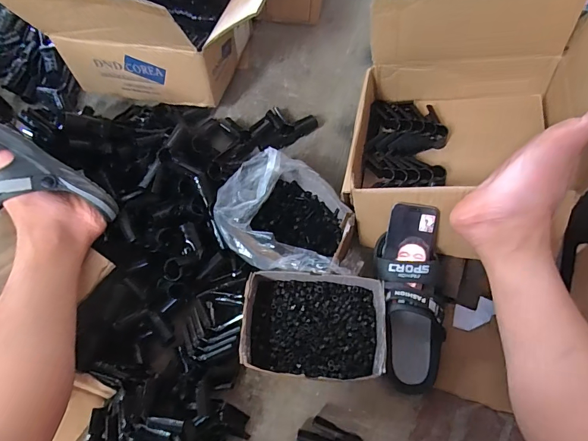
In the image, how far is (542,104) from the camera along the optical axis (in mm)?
700

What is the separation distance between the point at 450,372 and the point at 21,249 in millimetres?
674

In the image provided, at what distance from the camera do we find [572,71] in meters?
0.604

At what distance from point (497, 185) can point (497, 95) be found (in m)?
0.298

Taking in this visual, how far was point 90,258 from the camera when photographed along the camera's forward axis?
0.577m

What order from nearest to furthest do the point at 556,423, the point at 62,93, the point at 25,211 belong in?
the point at 556,423 → the point at 25,211 → the point at 62,93

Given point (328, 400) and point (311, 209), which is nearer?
point (328, 400)

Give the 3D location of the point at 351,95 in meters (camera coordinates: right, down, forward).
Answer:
(0.126, -0.274, 0.845)

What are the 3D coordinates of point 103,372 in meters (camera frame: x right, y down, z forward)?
(-0.287, 0.230, 0.578)

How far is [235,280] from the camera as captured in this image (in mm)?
647

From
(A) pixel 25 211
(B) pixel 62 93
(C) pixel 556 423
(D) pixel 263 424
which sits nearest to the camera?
(C) pixel 556 423

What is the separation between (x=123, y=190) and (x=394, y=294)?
474mm

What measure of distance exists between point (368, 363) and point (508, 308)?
219mm

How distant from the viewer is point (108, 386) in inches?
23.14

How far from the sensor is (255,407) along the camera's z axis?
609 millimetres

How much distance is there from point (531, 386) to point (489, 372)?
19.4cm

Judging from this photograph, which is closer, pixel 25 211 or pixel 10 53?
pixel 25 211

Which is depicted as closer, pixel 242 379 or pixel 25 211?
pixel 25 211

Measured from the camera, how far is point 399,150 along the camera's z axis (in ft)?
2.332

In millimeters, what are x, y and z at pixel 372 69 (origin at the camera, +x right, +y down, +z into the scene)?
(147, -285, 722)

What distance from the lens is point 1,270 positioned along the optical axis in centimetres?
57.2

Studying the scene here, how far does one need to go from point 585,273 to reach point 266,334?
0.487 meters

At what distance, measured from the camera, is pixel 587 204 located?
2.204ft
